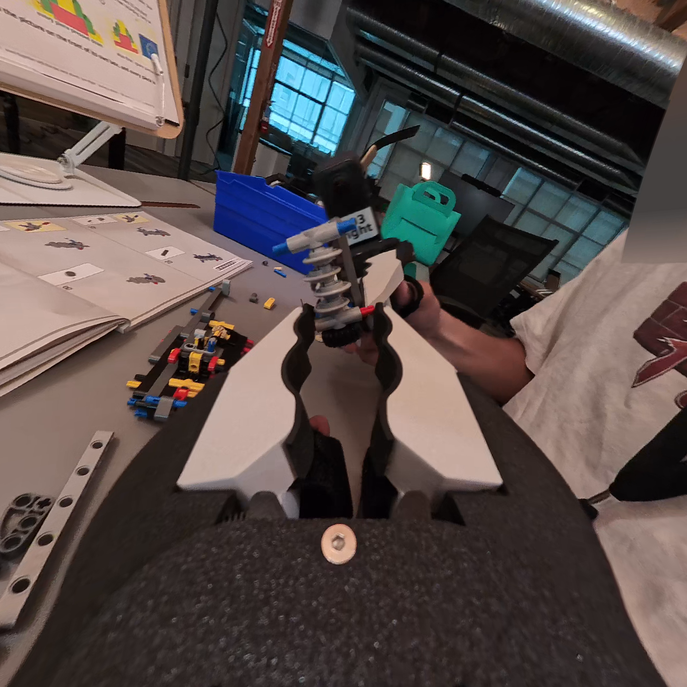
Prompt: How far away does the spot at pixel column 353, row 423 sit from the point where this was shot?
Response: approx. 27.6 cm

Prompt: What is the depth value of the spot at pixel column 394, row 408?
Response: approx. 8.2 cm

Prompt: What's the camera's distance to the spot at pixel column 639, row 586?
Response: approx. 16.9 cm

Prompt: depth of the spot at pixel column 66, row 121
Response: approx. 273.9 cm

